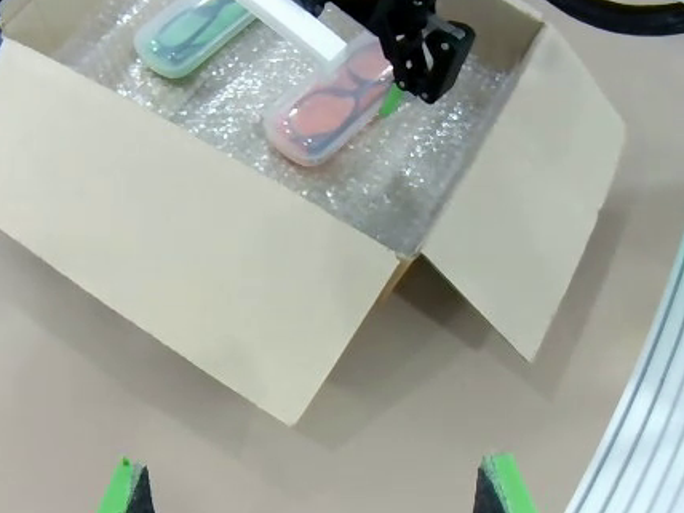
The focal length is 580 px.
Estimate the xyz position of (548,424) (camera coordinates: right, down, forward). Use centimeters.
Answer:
(16.4, 12.7, 42.2)

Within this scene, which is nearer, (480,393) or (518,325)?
(518,325)

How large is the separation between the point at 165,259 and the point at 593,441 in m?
0.354

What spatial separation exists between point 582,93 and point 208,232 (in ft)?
1.023

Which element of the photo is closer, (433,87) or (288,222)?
(288,222)

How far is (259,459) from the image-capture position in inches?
15.29

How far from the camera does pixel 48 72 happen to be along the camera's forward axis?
364 mm

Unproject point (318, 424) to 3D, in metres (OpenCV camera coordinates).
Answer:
(-0.016, 0.120, 0.402)

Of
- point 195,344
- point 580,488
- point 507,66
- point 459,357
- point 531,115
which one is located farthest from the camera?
point 580,488

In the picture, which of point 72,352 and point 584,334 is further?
point 584,334

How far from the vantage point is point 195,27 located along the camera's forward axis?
1.536 ft

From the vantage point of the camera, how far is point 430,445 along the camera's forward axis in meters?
0.406

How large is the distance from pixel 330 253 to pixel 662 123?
0.426 meters

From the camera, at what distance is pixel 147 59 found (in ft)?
1.511

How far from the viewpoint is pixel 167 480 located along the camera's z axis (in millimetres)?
375

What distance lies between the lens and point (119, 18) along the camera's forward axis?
0.488 m

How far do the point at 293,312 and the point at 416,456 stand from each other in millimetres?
150

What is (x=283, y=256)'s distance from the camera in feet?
1.136

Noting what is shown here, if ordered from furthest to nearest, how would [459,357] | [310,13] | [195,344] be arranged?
[459,357], [195,344], [310,13]

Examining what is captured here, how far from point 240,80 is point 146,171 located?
0.538 ft

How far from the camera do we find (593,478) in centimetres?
54.2

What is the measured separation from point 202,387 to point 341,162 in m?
0.206

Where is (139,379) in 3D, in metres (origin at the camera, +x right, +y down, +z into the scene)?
(-0.146, 0.088, 0.396)
